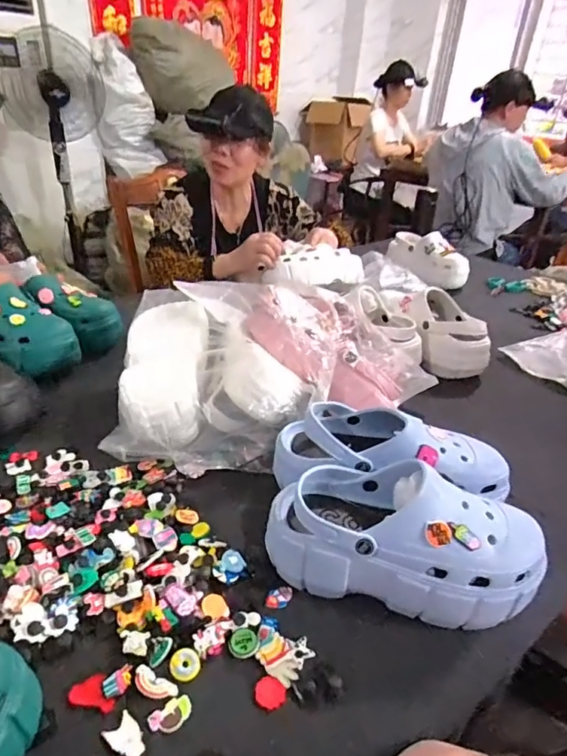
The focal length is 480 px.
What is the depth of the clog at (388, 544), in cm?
46.2
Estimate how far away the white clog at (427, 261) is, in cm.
131.3
